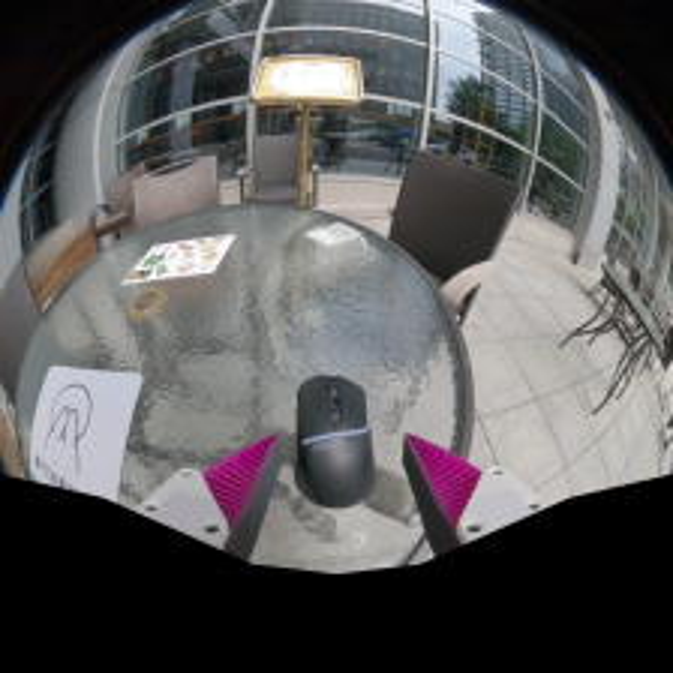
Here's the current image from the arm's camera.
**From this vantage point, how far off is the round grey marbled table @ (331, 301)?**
About 350 mm.

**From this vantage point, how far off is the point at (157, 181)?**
About 922 mm.

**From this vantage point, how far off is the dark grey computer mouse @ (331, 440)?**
About 175 mm.

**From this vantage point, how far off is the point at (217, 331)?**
About 297 mm.

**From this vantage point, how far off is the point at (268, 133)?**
About 2076 mm.

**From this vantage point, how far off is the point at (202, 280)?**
About 371 mm.

